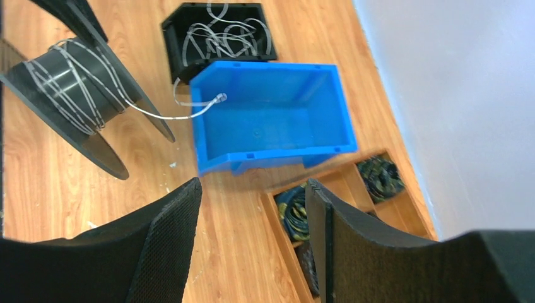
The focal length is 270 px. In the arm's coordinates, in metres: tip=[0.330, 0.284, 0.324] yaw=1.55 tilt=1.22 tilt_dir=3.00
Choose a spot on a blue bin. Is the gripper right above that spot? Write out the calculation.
Blue bin: at (279, 125)
Going straight down, the gripper lands at: (202, 224)
Gap right in the picture: about 0.129 m
Gap up in the picture: about 0.184 m
Picture right, in the arm's axes = (cos(yaw), sin(yaw)) = (cos(1.55), sin(1.55)) = (0.021, 1.000)
Picture up, in the arm's axes = (-sin(yaw), cos(yaw)) = (-1.000, 0.021)
Move = gap right * picture right + gap up * picture up = 0.129 * (0.021, 1.000) + 0.184 * (-1.000, 0.021) = (-0.181, 0.133) m
Goal = tip + move = (0.330, 0.284) + (-0.181, 0.133) = (0.149, 0.417) m
Distance to move = sqrt((-0.181)^2 + 0.133^2) = 0.225 m
Lined up (within 0.02 m)? 0.225 >= 0.02, so no
